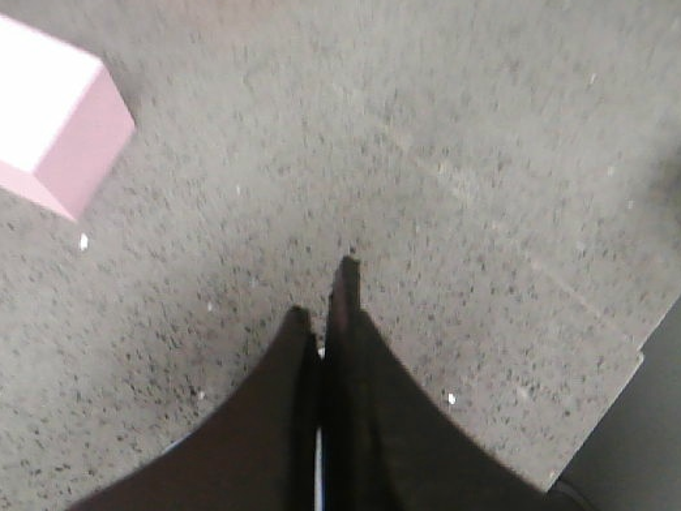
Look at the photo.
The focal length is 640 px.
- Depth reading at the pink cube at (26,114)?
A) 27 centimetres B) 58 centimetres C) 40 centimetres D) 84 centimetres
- A
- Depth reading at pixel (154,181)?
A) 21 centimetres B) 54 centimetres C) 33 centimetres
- C
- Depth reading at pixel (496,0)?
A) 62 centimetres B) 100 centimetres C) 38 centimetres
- C
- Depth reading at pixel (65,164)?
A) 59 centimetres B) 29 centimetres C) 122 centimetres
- B
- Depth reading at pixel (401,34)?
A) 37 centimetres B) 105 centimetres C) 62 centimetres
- A
